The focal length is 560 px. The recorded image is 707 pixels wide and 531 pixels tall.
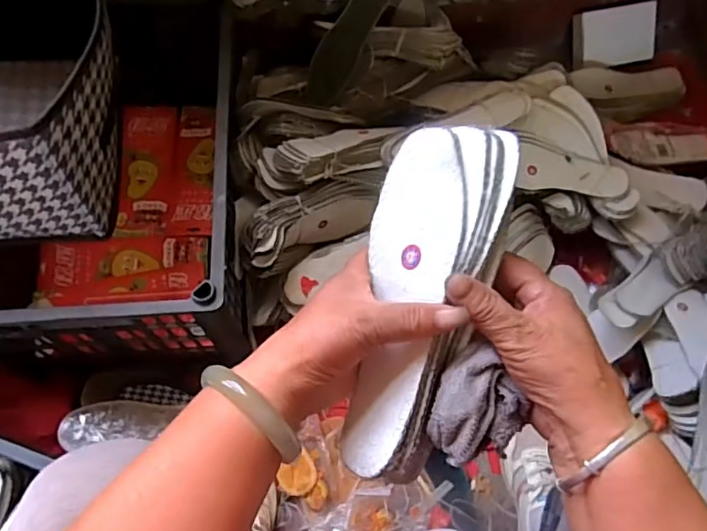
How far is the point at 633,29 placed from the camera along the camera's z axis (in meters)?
1.138

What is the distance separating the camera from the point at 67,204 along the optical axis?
58.2cm

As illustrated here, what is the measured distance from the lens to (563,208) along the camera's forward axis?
34.01 inches

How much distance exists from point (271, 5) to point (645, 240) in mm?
702

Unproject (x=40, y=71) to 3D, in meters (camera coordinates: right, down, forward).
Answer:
(-0.414, -0.255, 0.766)

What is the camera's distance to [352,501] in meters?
0.734

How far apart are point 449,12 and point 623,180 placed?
0.437 metres

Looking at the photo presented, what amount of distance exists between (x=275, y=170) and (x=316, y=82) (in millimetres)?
240

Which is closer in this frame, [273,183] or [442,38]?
[273,183]

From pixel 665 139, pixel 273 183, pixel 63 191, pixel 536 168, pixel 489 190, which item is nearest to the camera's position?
pixel 489 190

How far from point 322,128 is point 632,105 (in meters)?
0.652

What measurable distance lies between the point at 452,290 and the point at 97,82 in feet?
1.462

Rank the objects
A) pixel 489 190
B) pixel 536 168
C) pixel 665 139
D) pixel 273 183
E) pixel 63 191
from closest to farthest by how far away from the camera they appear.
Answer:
pixel 489 190, pixel 63 191, pixel 273 183, pixel 536 168, pixel 665 139

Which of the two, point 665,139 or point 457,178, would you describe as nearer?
point 457,178

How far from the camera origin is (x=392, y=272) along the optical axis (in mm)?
356

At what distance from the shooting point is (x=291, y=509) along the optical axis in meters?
0.746

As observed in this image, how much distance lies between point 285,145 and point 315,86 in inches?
8.39

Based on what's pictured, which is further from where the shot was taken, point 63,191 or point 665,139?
point 665,139

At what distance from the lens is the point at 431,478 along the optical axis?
2.503 feet

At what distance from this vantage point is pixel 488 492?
76.6 cm

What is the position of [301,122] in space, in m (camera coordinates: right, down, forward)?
(-0.074, -0.205, 0.829)

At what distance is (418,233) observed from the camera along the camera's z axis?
0.345 metres

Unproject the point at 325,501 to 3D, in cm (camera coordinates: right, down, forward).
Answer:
(-3.8, 33.0, 75.4)
